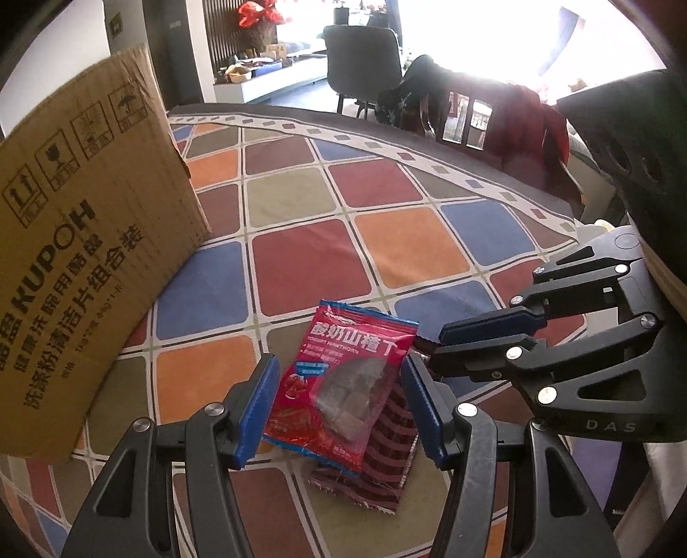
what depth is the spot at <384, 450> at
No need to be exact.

4 in

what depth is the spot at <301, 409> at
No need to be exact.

4 in

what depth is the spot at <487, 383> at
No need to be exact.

5 in

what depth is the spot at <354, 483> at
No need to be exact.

4 in

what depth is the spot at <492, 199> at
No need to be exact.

9 in

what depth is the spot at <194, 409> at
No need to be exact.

5 in

